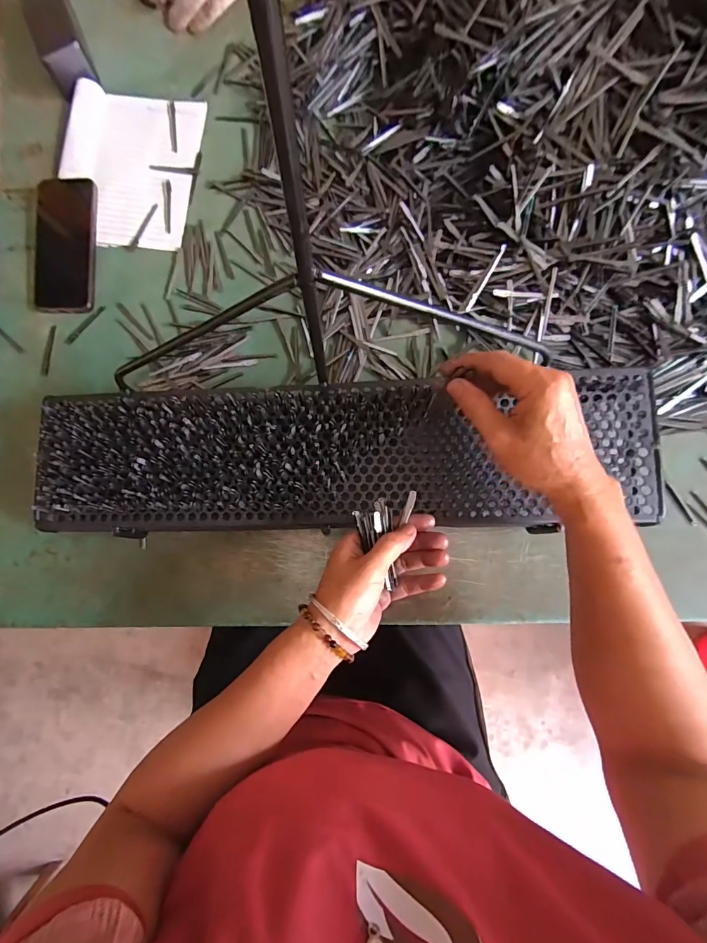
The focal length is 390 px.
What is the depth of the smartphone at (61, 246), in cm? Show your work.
Edges: (66, 179), (63, 312)
True size parallel to the image plane ≈ 16.8 cm
Size in pixels = √((66 - 63)² + (312 - 179)²) = 133 px
Depth = focal length × true size / size in pixels = 390 × 16.8 / 133 = 49.3 cm
